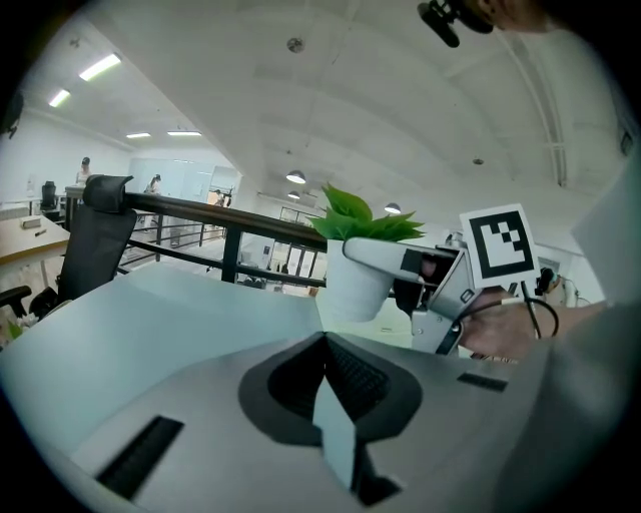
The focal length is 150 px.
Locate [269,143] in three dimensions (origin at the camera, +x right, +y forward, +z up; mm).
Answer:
(-1491, 3733, 3434)

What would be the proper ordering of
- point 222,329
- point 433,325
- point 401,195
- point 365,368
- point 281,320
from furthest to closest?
1. point 401,195
2. point 281,320
3. point 222,329
4. point 433,325
5. point 365,368

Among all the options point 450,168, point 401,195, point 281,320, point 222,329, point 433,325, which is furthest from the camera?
point 401,195

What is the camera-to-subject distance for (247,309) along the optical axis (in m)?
0.371

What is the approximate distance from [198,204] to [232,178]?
15.932 ft

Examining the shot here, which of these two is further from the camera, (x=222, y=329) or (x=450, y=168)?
(x=450, y=168)

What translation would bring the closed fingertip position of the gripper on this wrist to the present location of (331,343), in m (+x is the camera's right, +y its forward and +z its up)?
(-0.001, -0.015, -0.004)

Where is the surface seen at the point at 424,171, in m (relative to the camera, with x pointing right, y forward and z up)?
(2.864, 3.335, 2.404)

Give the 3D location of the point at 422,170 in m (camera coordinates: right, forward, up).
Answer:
(2.802, 3.336, 2.425)

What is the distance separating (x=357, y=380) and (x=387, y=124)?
390.7cm

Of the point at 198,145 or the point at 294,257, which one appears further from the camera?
the point at 294,257

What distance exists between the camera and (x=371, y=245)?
5.83 inches

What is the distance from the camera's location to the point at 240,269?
570 millimetres

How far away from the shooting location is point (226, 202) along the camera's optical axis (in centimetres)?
405.8

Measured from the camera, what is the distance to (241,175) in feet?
13.108

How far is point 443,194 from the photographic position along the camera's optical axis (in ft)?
11.895

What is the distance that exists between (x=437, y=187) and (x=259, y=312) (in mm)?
5572

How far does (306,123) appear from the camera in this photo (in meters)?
2.863

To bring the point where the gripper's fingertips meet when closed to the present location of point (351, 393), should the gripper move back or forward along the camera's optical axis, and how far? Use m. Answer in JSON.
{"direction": "back", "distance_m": 0.039}

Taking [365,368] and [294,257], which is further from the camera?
[294,257]

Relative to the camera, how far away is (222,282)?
1.500 ft

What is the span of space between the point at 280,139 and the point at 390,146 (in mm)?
2925

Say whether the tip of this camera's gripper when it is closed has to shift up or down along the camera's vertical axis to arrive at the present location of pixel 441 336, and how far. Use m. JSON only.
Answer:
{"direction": "down", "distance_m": 0.023}

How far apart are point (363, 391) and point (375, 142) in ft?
14.177

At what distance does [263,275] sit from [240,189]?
485.8cm

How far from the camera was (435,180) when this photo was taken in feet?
11.411

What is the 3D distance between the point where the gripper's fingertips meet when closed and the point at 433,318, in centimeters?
10.6
